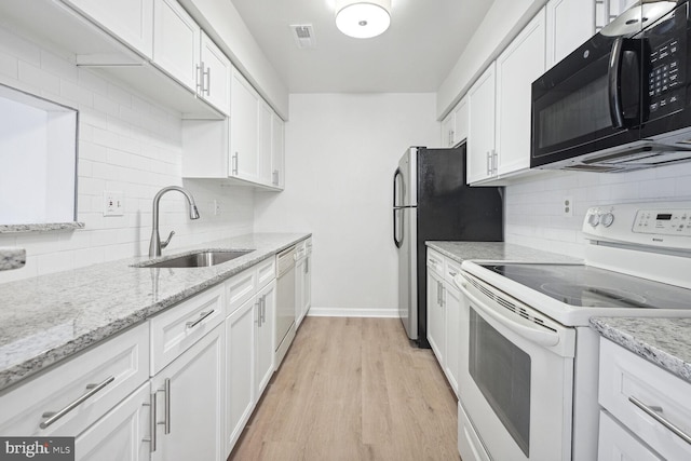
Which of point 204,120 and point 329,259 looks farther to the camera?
point 329,259

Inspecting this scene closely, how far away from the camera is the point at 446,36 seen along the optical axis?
2.53 m

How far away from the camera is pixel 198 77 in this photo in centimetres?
176

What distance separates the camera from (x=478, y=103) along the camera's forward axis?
2420mm

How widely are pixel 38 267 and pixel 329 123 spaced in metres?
3.02

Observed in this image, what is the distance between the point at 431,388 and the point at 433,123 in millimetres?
2747

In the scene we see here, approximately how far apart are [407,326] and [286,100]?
2.71m

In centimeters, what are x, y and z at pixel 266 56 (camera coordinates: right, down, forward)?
(-71, -155, 289)

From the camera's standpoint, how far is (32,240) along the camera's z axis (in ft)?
3.84

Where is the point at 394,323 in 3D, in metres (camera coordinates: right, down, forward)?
(0.53, 1.00, 3.49)

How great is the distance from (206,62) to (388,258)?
8.49 feet

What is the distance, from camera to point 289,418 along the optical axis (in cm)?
184

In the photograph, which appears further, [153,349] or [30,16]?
[30,16]

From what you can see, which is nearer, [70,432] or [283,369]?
[70,432]

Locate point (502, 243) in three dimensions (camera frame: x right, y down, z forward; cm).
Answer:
(125, 10, 258)

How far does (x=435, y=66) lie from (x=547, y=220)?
1.83m

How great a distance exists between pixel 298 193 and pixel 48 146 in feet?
8.35

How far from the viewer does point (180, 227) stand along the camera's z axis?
2.16m

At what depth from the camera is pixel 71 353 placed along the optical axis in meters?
0.60

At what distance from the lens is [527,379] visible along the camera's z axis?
0.99 metres

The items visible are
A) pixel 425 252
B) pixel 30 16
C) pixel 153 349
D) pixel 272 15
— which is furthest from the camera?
pixel 425 252

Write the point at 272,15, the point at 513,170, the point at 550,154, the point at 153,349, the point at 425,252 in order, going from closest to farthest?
1. the point at 153,349
2. the point at 550,154
3. the point at 513,170
4. the point at 272,15
5. the point at 425,252

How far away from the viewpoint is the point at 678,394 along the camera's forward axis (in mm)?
570
